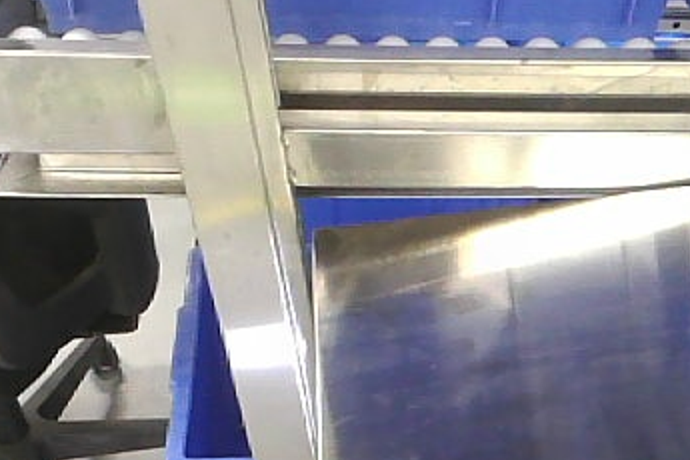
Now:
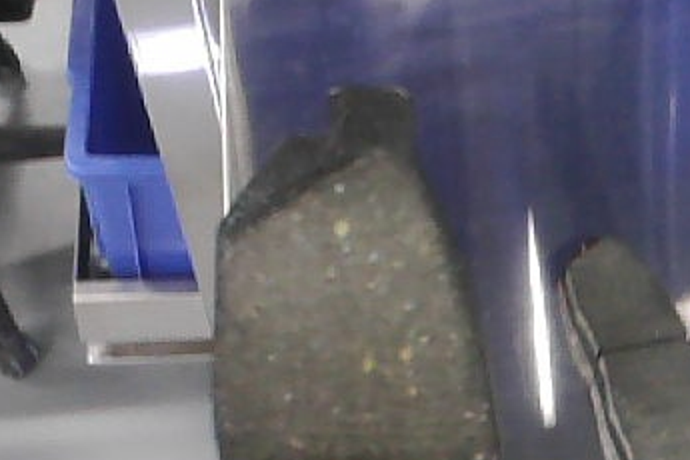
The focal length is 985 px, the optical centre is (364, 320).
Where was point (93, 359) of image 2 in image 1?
out of view
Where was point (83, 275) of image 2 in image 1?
out of view
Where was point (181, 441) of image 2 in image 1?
out of view
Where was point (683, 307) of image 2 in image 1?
out of view
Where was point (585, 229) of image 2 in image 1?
out of view
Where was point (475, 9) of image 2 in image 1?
[539, 343]
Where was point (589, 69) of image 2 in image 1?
[645, 396]
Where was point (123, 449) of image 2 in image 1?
out of view
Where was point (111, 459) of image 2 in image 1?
out of view
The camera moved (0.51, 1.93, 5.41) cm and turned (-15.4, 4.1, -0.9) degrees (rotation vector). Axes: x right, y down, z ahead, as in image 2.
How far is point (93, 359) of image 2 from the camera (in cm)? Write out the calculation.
In image 1: out of view, so can't triangulate
Estimated depth ≈ 96.8 cm
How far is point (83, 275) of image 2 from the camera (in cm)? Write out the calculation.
In image 1: out of view, so can't triangulate
Estimated depth ≈ 93.7 cm
